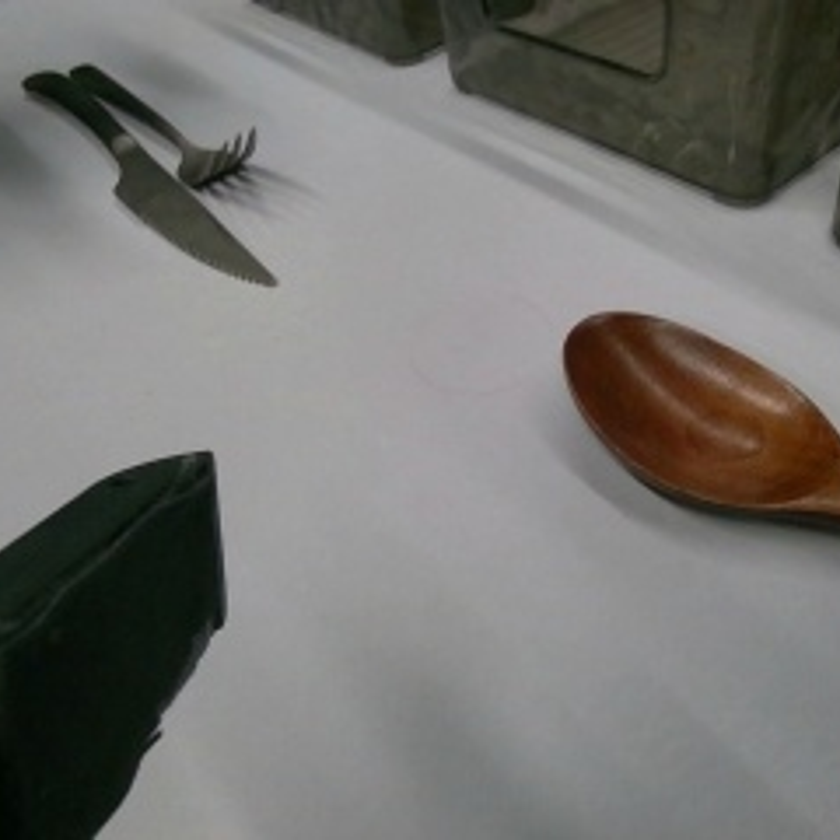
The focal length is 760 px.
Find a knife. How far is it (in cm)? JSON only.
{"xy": [159, 201], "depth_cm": 27.5}
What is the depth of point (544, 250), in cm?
22.9
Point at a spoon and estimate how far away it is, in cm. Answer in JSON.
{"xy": [712, 428], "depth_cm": 16.1}
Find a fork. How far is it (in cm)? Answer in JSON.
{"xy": [204, 166], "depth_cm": 28.4}
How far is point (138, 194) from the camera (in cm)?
28.1
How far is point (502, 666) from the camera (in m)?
0.144
